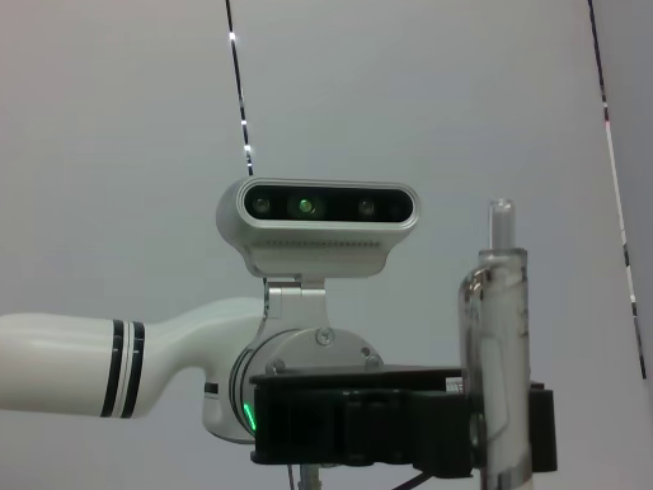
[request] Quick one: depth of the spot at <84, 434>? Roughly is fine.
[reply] Roughly 79 cm.
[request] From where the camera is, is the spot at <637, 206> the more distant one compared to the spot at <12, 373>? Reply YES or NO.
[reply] YES
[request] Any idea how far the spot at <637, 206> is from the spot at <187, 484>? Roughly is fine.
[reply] 56 cm or so.
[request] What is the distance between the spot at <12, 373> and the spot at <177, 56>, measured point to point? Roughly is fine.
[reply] The distance is about 47 cm.
